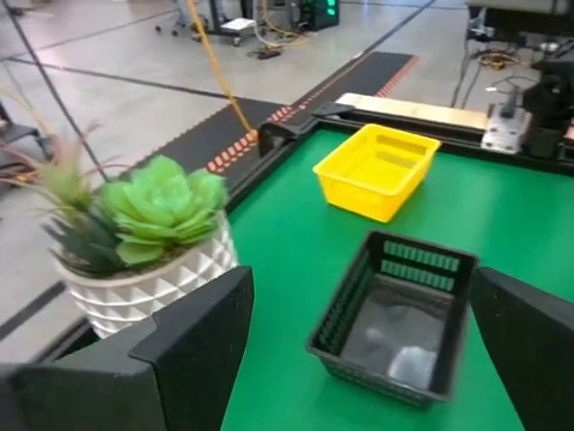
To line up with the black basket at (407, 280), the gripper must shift right.
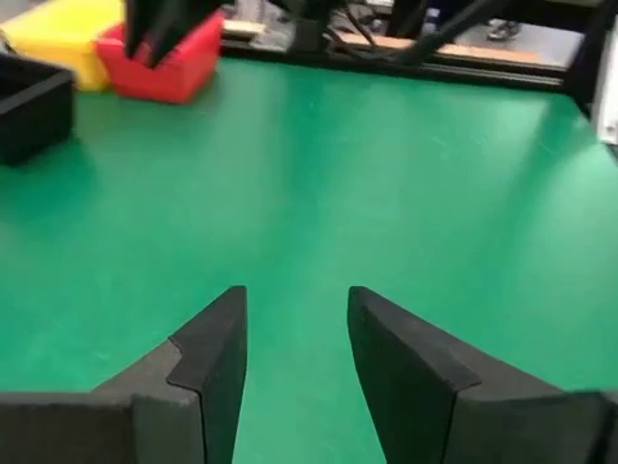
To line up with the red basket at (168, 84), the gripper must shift left.
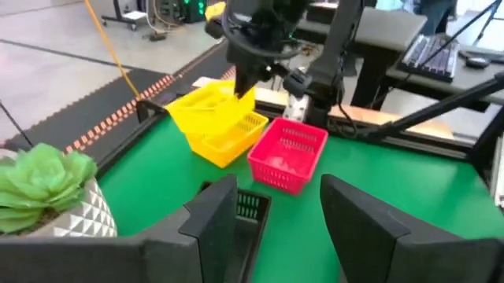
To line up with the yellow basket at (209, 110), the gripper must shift left.
